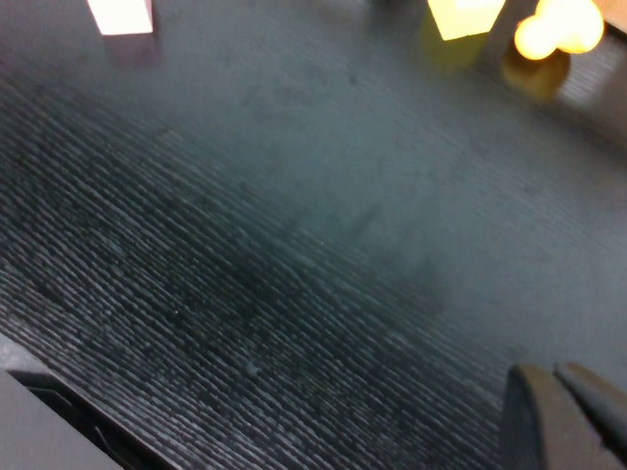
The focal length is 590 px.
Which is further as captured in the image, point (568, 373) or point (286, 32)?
point (286, 32)

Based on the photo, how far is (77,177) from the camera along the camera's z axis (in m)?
0.374

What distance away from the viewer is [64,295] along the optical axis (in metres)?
0.354

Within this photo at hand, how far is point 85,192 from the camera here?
37.2 centimetres

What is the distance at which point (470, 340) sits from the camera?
1.191 ft

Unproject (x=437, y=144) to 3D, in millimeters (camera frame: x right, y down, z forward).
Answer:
(85, -70, 401)

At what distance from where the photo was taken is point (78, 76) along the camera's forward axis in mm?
394

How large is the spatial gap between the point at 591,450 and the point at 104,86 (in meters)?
0.380

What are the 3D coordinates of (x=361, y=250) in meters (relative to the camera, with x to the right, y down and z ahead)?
(0.031, 0.001, 0.376)

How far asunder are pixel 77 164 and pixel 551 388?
34.1cm

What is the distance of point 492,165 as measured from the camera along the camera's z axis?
40.0cm

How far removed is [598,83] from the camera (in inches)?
16.70

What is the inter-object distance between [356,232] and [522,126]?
14.1 cm

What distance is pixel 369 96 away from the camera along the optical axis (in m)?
0.408

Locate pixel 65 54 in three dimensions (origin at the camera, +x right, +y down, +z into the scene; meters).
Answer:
(-0.163, -0.129, 0.397)

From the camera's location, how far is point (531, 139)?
1.338ft

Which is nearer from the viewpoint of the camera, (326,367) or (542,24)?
(326,367)

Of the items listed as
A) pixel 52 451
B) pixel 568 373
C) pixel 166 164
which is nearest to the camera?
pixel 568 373

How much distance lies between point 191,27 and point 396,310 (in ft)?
0.779

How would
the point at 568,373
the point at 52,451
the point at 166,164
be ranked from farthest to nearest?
1. the point at 166,164
2. the point at 52,451
3. the point at 568,373

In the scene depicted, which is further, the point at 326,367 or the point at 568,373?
the point at 326,367

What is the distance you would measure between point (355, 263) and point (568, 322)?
13.6 centimetres

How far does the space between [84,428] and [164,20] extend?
0.270 metres
